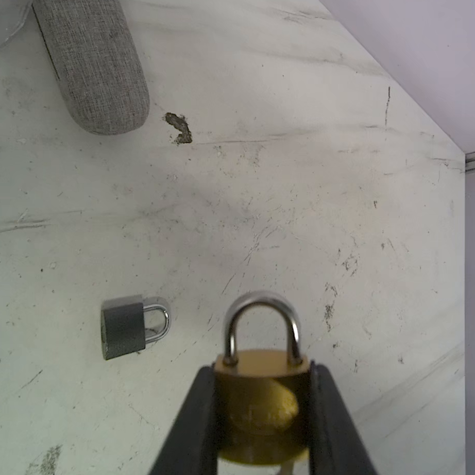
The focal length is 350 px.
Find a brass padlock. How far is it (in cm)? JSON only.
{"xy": [261, 378], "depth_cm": 7.4}
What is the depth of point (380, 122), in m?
0.539
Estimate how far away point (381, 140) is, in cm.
53.1
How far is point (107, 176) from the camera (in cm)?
27.4
